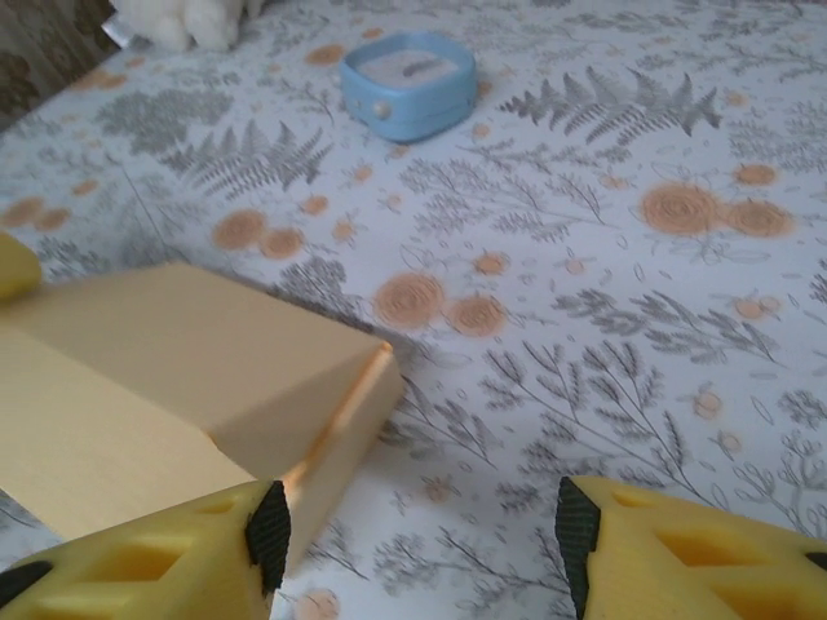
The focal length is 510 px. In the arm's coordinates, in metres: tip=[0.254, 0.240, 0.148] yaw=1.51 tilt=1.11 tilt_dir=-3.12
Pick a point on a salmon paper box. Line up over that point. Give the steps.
Salmon paper box: at (164, 386)
Where the gripper would land: (481, 608)
Offset right in the picture ~ -0.090 m
Offset up in the picture ~ 0.054 m
Picture right, in the arm's axes = (cos(yaw), sin(yaw)) = (cos(1.51), sin(1.51)) = (0.061, 0.998)
Picture up, in the arm's axes = (-sin(yaw), cos(yaw)) = (-0.998, 0.061)
Move = offset right * picture right + offset up * picture up = -0.090 * (0.061, 0.998) + 0.054 * (-0.998, 0.061) = (-0.059, -0.087) m
Goal = tip + move = (0.254, 0.240) + (-0.059, -0.087) = (0.195, 0.153) m
Distance to move = sqrt((-0.059)**2 + (-0.087)**2) = 0.105 m
Already lined up (within 0.02 m)? 0.105 >= 0.02, so no
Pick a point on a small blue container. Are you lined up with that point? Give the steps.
Small blue container: at (408, 83)
Where the gripper would land: (481, 608)
Offset right in the picture ~ -0.018 m
Offset up in the picture ~ 0.336 m
Picture right, in the arm's axes = (cos(yaw), sin(yaw)) = (cos(1.51), sin(1.51)) = (0.061, 0.998)
Picture up, in the arm's axes = (-sin(yaw), cos(yaw)) = (-0.998, 0.061)
Move = offset right * picture right + offset up * picture up = -0.018 * (0.061, 0.998) + 0.336 * (-0.998, 0.061) = (-0.336, 0.003) m
Goal = tip + move = (0.254, 0.240) + (-0.336, 0.003) = (-0.082, 0.243) m
Distance to move = sqrt((-0.336)**2 + 0.003**2) = 0.336 m
Lined up (within 0.02 m)? 0.336 >= 0.02, so no
